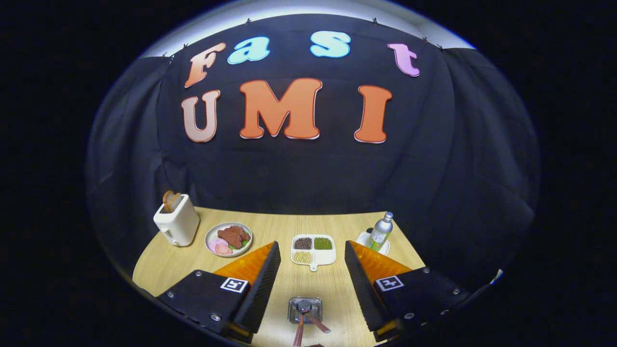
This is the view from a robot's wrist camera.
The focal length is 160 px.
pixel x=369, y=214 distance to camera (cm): 72.1
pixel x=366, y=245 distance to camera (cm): 50.1
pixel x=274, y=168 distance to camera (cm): 67.5
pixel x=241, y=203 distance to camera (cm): 79.8
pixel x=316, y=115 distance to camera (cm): 55.2
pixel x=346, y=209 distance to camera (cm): 76.3
